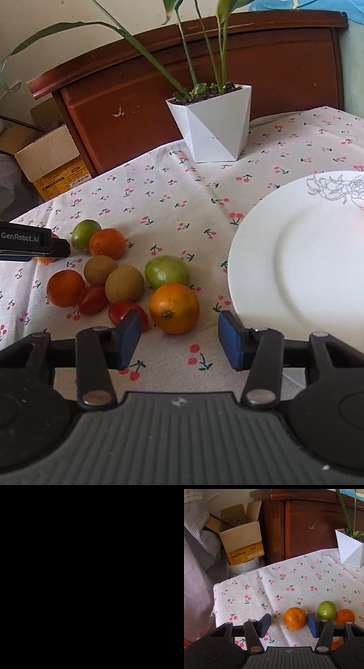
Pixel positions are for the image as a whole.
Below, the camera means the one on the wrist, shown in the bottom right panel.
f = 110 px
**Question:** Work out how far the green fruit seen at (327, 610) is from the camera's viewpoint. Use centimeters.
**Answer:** 15.2 cm

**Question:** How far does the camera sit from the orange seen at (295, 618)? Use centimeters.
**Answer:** 14.4 cm

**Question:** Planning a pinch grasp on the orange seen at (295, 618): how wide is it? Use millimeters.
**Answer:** 33 mm

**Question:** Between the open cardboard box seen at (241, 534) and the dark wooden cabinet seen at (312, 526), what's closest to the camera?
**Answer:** The dark wooden cabinet

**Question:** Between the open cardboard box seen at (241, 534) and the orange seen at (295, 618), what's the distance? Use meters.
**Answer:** 0.286 m

